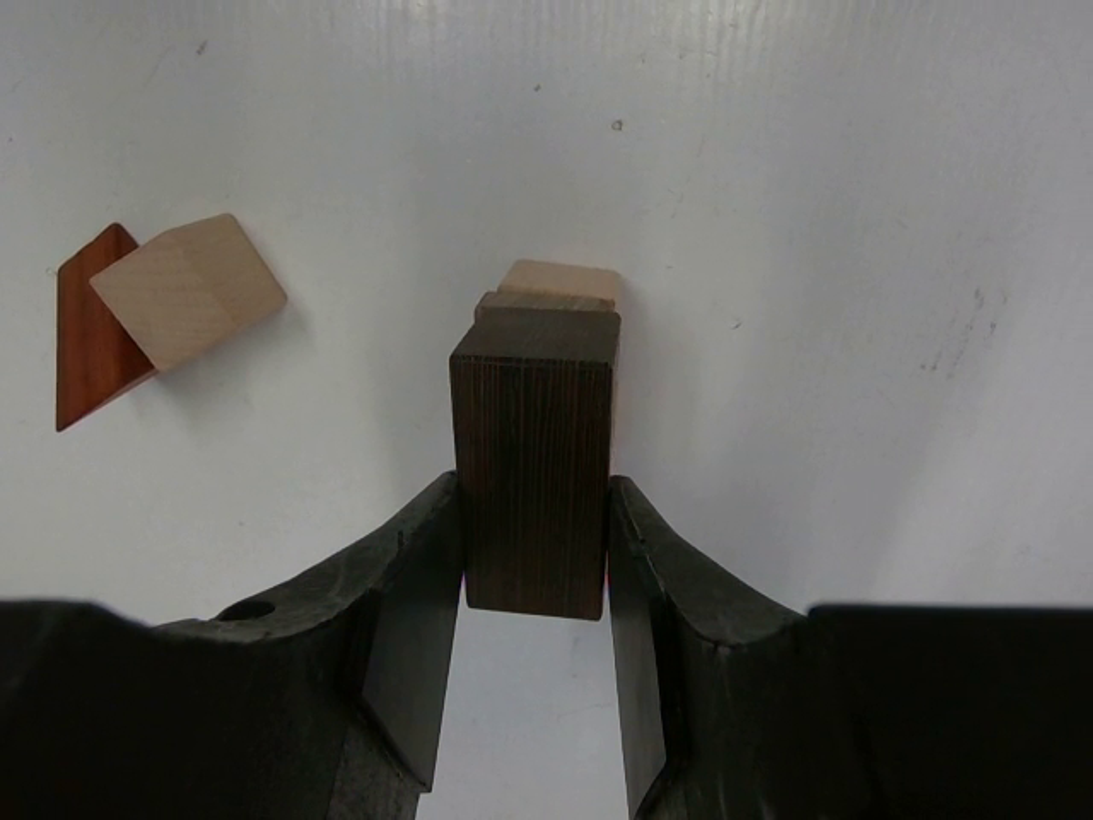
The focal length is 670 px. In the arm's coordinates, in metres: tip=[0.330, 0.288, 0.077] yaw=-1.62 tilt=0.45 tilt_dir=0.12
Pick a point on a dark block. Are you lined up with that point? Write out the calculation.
Dark block: pixel (535, 456)
Spot straight below the gripper: (536, 489)
Gap right in the picture ≈ 0.002 m
Gap up in the picture ≈ 0.016 m
Picture right, in the arm's axes = (cos(yaw), sin(yaw)) = (cos(-1.62), sin(-1.62)) = (-0.049, -0.999)
Picture up, in the arm's axes = (-sin(yaw), cos(yaw)) = (0.999, -0.049)
Move = gap right × picture right + gap up × picture up = 0.002 × (-0.049, -0.999) + 0.016 × (0.999, -0.049) = (0.016, -0.003) m
New position = tip + move = (0.330, 0.288) + (0.016, -0.003) = (0.346, 0.285) m
Distance to move = √(0.016² + (-0.003)²) = 0.016 m
Lined up (within 0.02 m)? 0.016 < 0.02, so yes
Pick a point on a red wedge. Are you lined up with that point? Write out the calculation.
Red wedge: pixel (82, 333)
Spot straight below the gripper: (536, 489)
Gap right in the picture ≈ -0.135 m
Gap up in the picture ≈ 0.018 m
Picture right, in the arm's axes = (cos(yaw), sin(yaw)) = (cos(-1.62), sin(-1.62)) = (-0.049, -0.999)
Picture up, in the arm's axes = (-sin(yaw), cos(yaw)) = (0.999, -0.049)
Move = gap right × picture right + gap up × picture up = -0.135 × (-0.049, -0.999) + 0.018 × (0.999, -0.049) = (0.025, 0.134) m
New position = tip + move = (0.330, 0.288) + (0.025, 0.134) = (0.355, 0.422) m
Distance to move = √(0.025² + 0.134²) = 0.136 m
Lined up (within 0.02 m)? 0.136 ≥ 0.02, so no
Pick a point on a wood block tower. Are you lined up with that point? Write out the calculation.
Wood block tower: pixel (557, 284)
Spot straight below the gripper: (536, 489)
Gap right in the picture ≈ 0.000 m
Gap up in the picture ≈ 0.035 m
Picture right, in the arm's axes = (cos(yaw), sin(yaw)) = (cos(-1.62), sin(-1.62)) = (-0.049, -0.999)
Picture up, in the arm's axes = (-sin(yaw), cos(yaw)) = (0.999, -0.049)
Move = gap right × picture right + gap up × picture up = 0.000 × (-0.049, -0.999) + 0.035 × (0.999, -0.049) = (0.035, -0.002) m
New position = tip + move = (0.330, 0.288) + (0.035, -0.002) = (0.365, 0.286) m
Distance to move = √(0.035² + (-0.002)²) = 0.035 m
Lined up (within 0.02 m)? 0.035 ≥ 0.02, so no
